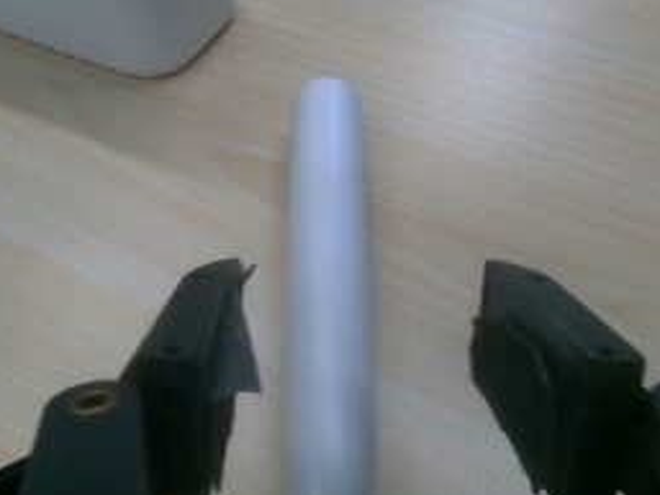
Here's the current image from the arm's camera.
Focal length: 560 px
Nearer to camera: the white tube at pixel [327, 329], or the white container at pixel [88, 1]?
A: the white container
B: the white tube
B
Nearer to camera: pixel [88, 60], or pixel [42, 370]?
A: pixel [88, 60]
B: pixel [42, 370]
B
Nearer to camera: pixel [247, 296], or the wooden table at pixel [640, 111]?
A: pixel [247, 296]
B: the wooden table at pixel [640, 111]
A
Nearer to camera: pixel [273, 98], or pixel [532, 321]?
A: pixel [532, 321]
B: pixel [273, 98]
A
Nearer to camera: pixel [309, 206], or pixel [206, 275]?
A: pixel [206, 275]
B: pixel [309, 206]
A
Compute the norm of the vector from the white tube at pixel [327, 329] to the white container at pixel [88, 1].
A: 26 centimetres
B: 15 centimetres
B
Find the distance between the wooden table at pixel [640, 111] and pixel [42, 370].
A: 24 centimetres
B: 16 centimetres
A
